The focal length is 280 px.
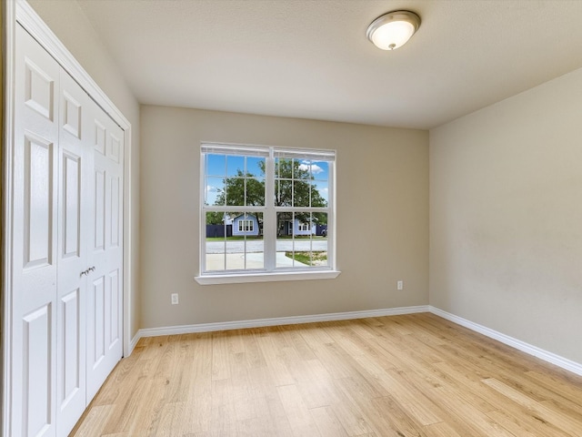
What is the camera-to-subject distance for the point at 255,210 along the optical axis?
347 cm

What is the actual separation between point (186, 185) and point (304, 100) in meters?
1.60

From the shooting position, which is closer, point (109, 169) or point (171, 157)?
point (109, 169)

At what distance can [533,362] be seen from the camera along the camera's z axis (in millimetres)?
2533

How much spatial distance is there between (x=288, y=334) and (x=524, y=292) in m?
2.42

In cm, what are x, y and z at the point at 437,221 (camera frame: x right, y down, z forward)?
(200, 4, 385)

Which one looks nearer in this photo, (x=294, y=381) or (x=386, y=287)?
(x=294, y=381)

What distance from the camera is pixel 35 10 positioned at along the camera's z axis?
1.27 m

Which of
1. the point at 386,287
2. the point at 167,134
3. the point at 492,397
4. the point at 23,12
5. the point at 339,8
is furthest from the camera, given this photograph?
the point at 386,287

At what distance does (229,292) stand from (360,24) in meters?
2.84

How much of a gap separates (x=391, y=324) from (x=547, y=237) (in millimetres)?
1827

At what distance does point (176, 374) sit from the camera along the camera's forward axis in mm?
2324

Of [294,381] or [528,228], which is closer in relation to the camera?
[294,381]

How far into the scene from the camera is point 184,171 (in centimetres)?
320

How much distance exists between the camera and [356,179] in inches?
147

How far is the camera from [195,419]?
1.81 meters

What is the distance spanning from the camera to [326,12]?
1.71 metres

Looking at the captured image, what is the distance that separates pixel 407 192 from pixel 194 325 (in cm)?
322

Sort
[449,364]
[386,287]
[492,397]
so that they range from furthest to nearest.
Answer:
1. [386,287]
2. [449,364]
3. [492,397]

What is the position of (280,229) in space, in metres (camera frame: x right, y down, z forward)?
(-0.13, 0.14, 3.57)

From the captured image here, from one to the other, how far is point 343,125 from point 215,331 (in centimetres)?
299

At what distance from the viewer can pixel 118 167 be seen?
2.45 metres

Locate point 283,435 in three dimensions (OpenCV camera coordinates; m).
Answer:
(-0.05, 1.28, 1.67)
